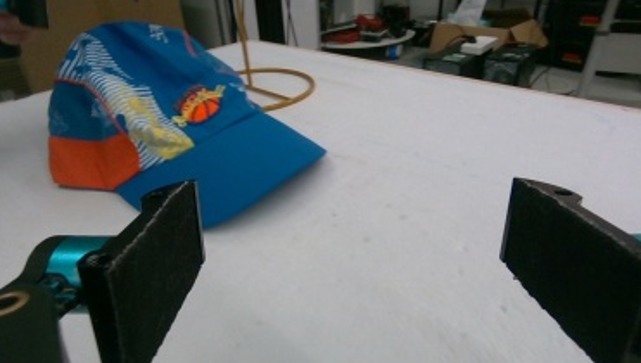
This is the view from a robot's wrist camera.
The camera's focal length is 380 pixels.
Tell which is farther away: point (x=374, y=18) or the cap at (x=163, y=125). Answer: Point (x=374, y=18)
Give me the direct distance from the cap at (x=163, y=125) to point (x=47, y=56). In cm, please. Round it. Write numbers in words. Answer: One hundred seventy-one centimetres
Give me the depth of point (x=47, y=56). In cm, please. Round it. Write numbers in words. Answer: One hundred fifty-four centimetres
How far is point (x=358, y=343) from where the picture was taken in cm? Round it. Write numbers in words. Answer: Seventeen centimetres
